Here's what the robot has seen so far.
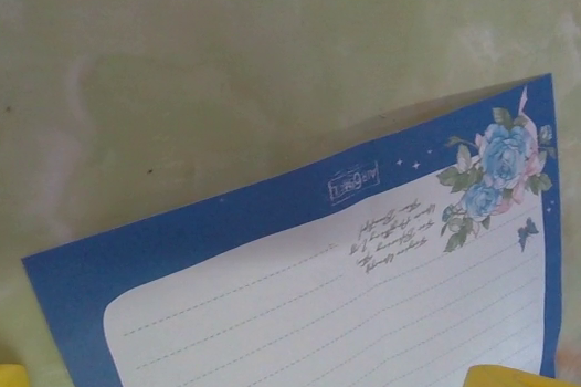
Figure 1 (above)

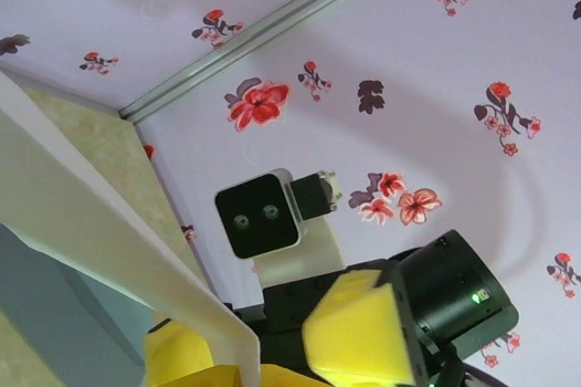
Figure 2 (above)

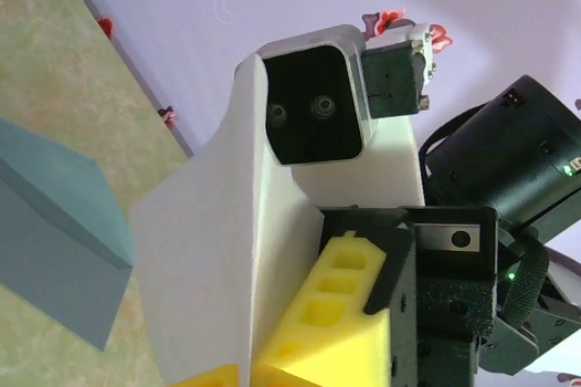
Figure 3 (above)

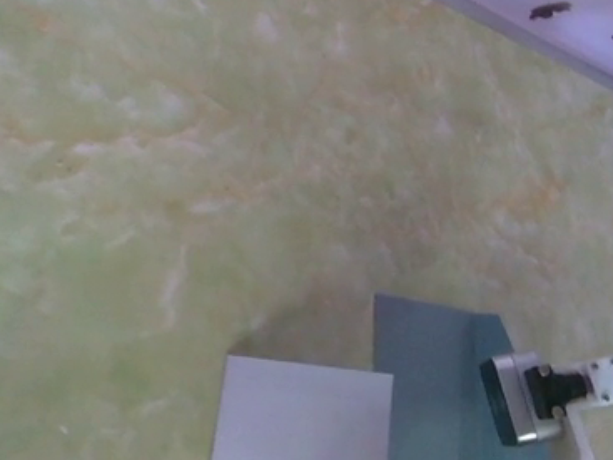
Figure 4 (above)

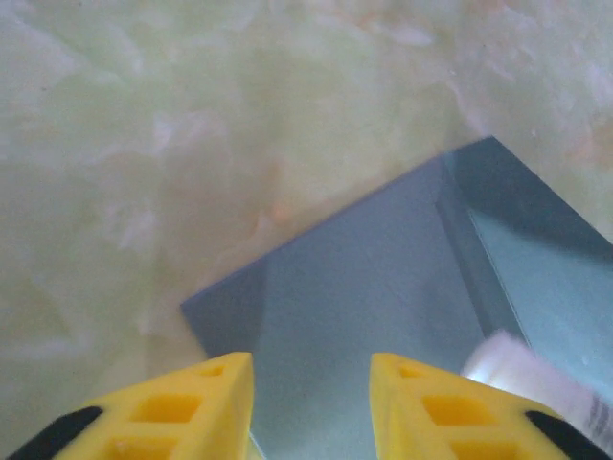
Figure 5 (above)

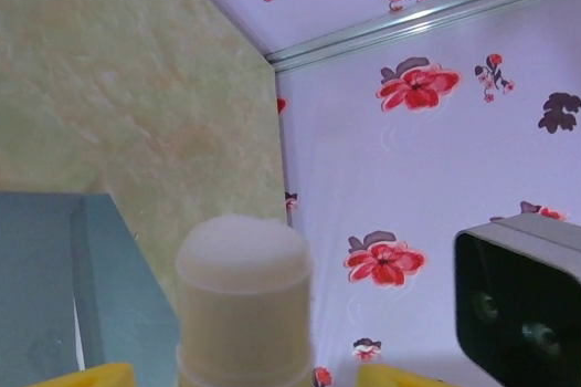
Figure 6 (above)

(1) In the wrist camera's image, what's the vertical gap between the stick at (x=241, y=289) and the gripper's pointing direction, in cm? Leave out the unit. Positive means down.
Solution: -2.7
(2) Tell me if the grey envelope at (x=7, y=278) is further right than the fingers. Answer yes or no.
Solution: no
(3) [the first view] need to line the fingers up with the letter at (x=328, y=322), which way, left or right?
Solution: right
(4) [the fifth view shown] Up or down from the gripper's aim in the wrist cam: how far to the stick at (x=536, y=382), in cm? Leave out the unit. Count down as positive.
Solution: +1.0
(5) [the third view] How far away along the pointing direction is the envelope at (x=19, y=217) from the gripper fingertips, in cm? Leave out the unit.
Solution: 26.5
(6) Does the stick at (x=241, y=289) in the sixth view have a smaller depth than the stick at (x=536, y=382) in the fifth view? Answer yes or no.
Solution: yes
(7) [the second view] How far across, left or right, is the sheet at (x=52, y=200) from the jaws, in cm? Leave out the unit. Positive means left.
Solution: +3.4
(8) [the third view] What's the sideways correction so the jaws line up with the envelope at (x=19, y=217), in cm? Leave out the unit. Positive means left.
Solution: +20.3
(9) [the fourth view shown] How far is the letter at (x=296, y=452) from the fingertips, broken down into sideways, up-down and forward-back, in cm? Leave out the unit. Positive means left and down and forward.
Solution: (-0.1, +24.3, +15.6)
